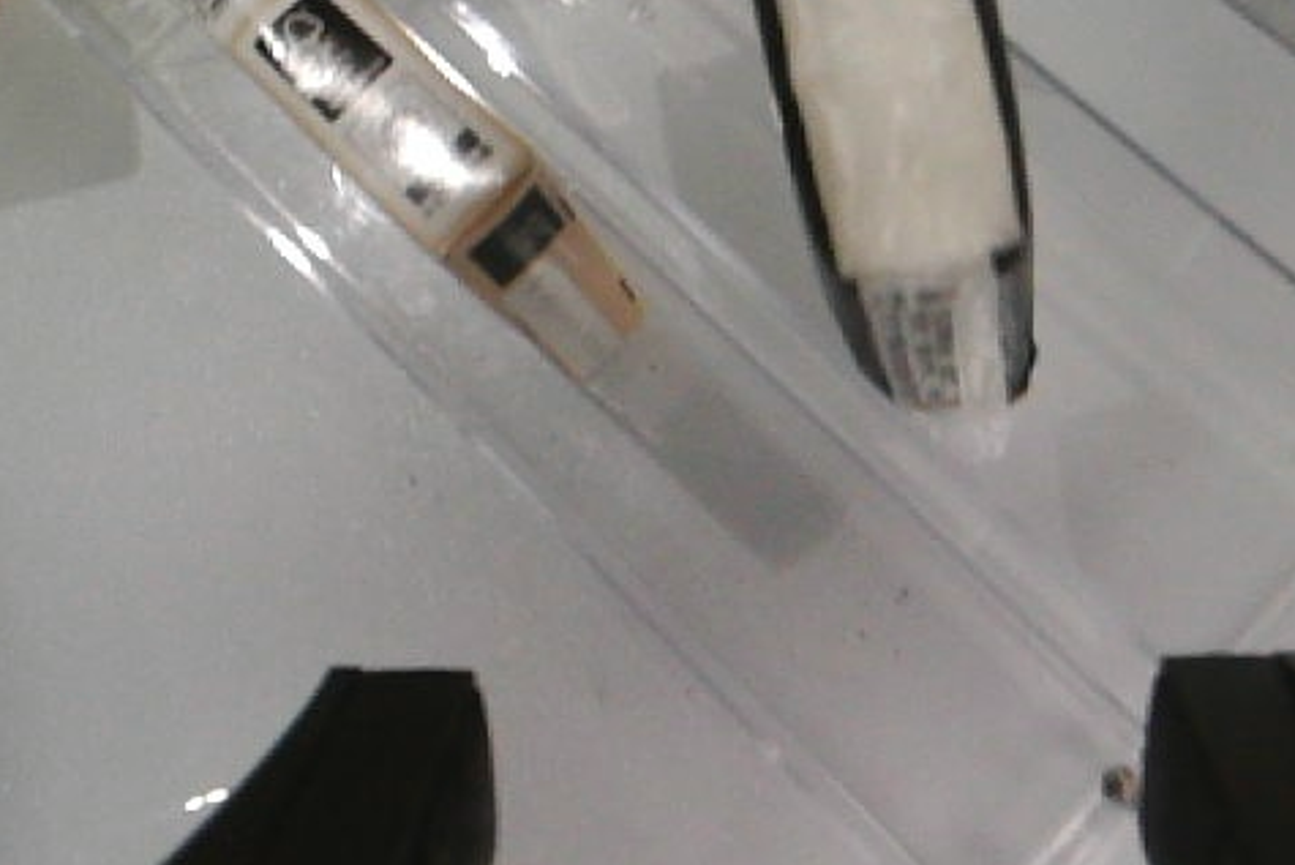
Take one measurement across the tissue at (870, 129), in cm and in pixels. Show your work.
True size ≈ 2.7 cm
Endpoints: (787, 149), (1016, 97)
Size in pixels = sqrt((1016 - 787)^2 + (149 - 97)^2) = 235 px
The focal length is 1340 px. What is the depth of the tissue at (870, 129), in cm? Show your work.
Distance = focal length * true size / size in pixels = 1340 * 2.7 / 235 = 15.4 cm
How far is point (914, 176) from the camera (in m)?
0.150
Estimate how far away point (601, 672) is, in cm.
29.4
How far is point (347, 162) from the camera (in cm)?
22.8
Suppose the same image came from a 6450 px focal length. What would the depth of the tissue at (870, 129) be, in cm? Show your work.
Distance = focal length * true size / size in pixels = 6450 * 2.7 / 235 = 74.1 cm
